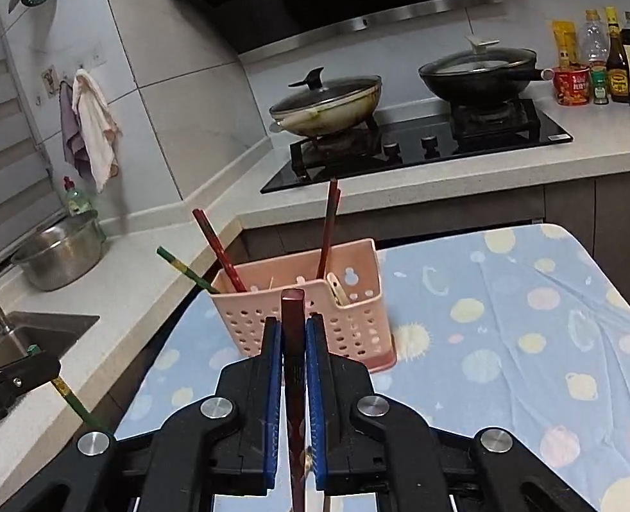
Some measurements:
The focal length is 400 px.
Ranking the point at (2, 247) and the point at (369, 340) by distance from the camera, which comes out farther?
point at (2, 247)
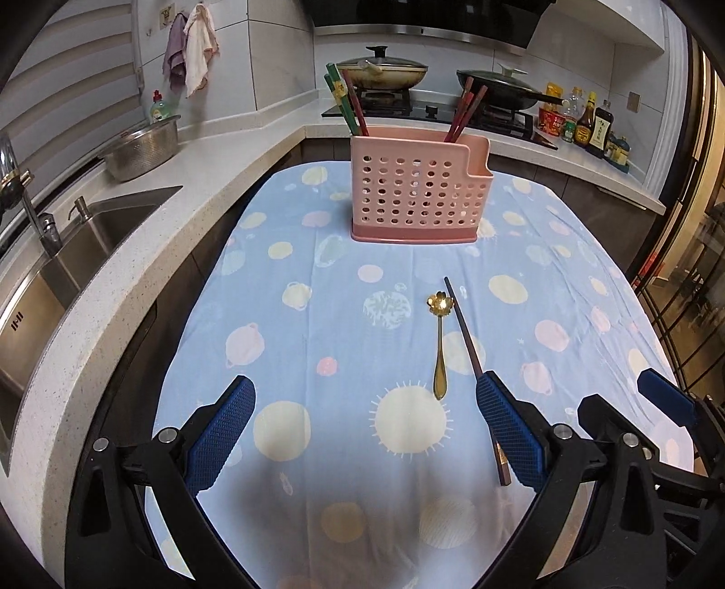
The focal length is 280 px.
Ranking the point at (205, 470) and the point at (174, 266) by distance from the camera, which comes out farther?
point at (174, 266)
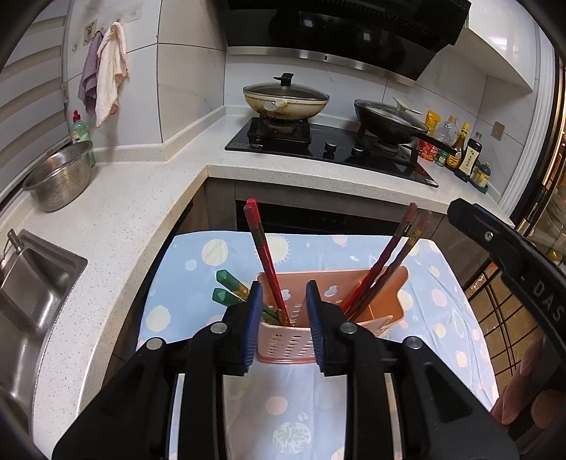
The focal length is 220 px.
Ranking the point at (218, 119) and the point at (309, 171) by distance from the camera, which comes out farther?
point at (218, 119)
